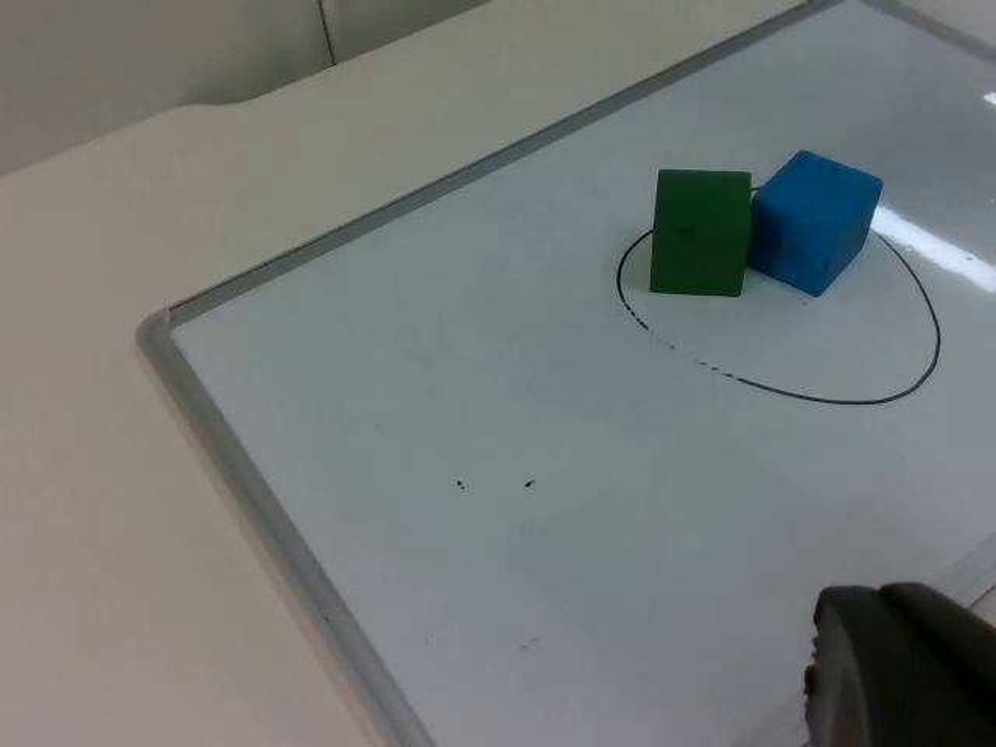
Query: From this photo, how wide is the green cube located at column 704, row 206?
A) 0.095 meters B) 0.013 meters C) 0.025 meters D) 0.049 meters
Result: D)
